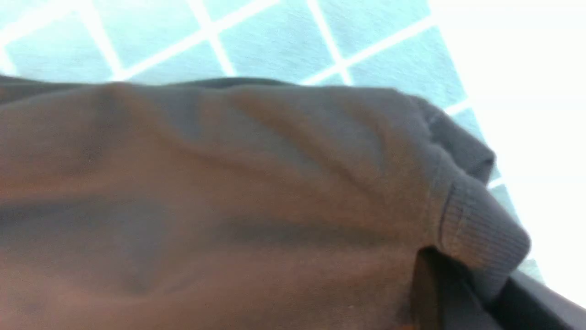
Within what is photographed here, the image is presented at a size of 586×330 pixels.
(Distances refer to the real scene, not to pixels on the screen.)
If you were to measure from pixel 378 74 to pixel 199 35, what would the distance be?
8.2cm

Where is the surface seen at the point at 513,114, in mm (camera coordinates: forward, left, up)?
(183, -93, 26)

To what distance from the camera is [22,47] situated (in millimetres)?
191

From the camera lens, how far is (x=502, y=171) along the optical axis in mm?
187

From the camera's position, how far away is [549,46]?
0.177 meters

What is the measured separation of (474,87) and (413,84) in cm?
2.6

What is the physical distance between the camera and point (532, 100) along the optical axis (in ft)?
0.594

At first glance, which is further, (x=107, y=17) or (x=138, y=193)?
(x=107, y=17)

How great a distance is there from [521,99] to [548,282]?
0.086 m

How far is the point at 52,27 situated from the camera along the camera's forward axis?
0.619ft

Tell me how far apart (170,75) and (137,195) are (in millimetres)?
66

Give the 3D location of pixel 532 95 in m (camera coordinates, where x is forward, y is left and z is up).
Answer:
(0.181, -0.100, 0.033)

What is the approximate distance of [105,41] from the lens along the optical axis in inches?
7.41

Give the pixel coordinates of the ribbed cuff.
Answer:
(481, 233)

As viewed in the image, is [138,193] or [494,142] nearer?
[138,193]

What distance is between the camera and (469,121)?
0.185m

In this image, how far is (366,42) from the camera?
18.2 centimetres
